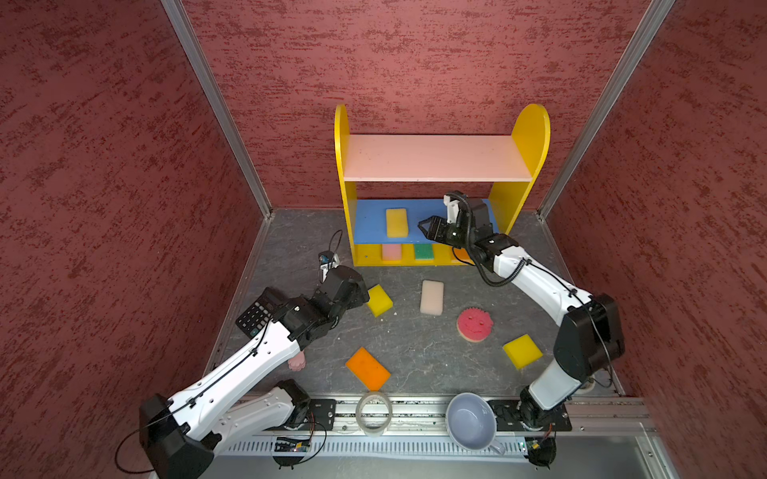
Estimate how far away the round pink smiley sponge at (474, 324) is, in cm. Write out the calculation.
Edges: (466, 339), (481, 309)
Physical size ≈ 10.5 cm
Size in pixels = √((481 − 466)² + (339 − 309)²) = 34 px
Focal length ≈ 290 px
Distance from the camera = focal length × physical size ÷ size in pixels = 290 × 10.5 ÷ 34 = 89.6 cm
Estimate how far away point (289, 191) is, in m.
1.203
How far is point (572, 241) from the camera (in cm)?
108.6
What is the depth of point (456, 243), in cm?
73.9
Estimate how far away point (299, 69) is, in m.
0.839
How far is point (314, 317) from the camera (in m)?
0.510
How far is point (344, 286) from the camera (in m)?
0.559
